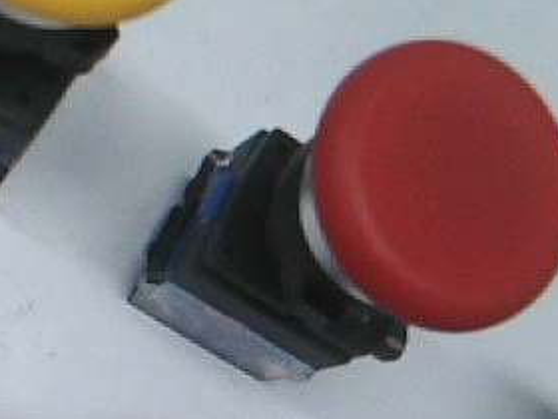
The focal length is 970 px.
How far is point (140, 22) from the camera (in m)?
0.197
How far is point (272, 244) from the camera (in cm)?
15.0
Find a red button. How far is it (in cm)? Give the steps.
Location: (443, 174)
Opposite edges: (405, 43), (482, 326)
Apparent size = √((482 − 405)² + (326 − 43)²) = 293 px
True size ≈ 3.8 cm
Depth = focal length × true size / apparent size = 970 × 3.8 / 293 = 12.6 cm
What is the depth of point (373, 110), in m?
0.123
